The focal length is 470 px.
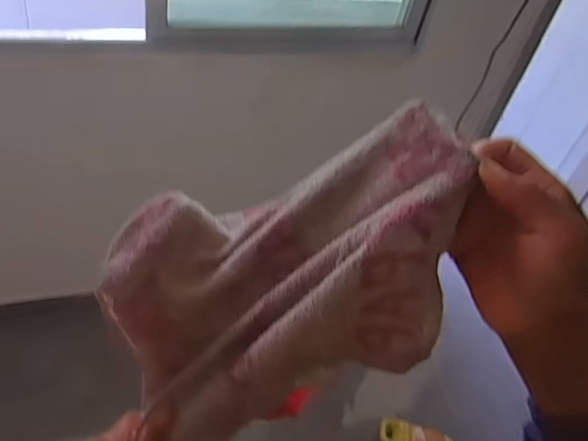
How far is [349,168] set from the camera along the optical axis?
36.0cm

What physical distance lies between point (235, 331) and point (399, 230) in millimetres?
154

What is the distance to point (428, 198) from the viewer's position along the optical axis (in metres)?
0.30

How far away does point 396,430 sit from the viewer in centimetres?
155.1

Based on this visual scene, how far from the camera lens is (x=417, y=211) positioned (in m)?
0.30

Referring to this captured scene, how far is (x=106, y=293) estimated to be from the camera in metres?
0.37

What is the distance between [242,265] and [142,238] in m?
0.09

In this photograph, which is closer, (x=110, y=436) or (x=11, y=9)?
(x=110, y=436)

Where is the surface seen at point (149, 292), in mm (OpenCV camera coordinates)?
(-119, 58, 371)

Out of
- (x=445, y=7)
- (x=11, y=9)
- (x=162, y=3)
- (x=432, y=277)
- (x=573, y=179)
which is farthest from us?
(x=573, y=179)

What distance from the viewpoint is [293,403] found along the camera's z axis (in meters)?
0.52

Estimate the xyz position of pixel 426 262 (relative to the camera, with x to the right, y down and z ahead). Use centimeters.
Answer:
(7.7, 2.5, 30.2)

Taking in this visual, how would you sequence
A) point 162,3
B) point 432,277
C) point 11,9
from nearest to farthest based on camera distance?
point 432,277
point 162,3
point 11,9

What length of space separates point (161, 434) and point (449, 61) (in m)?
1.33

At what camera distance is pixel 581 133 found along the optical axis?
7.733ft

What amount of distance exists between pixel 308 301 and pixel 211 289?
0.10 meters

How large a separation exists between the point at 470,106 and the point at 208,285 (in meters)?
1.36

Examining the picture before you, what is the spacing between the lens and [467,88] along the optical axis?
58.56 inches

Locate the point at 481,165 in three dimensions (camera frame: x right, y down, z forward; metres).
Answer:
(0.109, -0.034, 0.301)

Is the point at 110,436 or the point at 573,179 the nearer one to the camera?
the point at 110,436

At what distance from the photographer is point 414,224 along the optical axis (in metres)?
0.30

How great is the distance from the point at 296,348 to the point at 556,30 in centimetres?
260.9

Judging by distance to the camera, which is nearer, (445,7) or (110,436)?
(110,436)
